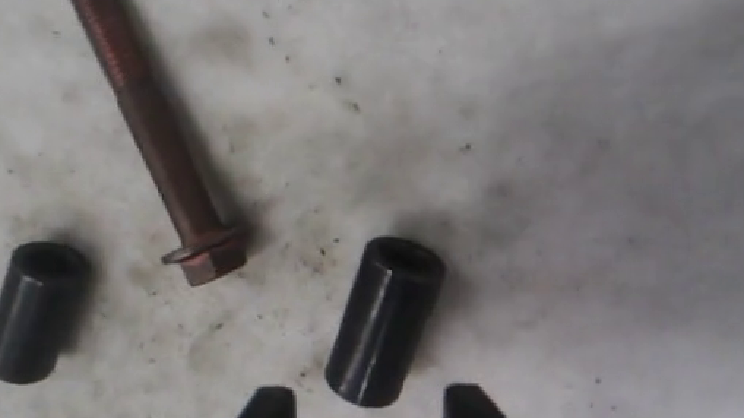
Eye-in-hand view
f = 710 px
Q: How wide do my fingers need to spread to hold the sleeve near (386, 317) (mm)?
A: about 17 mm
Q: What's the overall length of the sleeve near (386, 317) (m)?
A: about 0.037 m
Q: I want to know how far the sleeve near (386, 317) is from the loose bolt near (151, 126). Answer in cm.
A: about 6.7 cm
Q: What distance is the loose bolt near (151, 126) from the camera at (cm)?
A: about 15.8 cm
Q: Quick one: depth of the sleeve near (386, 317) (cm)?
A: about 14.9 cm
